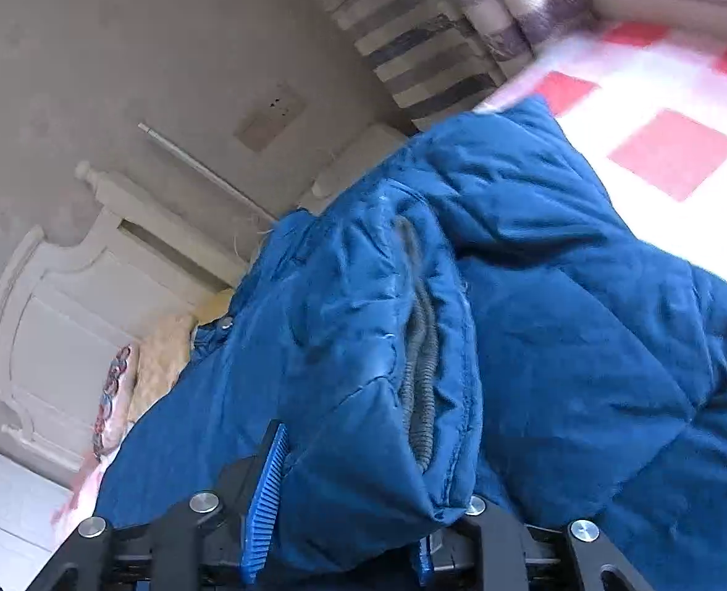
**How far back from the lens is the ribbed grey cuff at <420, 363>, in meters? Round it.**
Roughly 0.10 m

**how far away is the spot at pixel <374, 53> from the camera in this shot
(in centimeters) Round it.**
Roughly 57 cm

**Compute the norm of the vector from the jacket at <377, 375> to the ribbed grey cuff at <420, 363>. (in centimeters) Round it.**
Roughly 2 cm

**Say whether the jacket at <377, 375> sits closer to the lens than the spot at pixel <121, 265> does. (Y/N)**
Y

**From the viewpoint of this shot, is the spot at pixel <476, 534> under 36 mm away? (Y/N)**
N

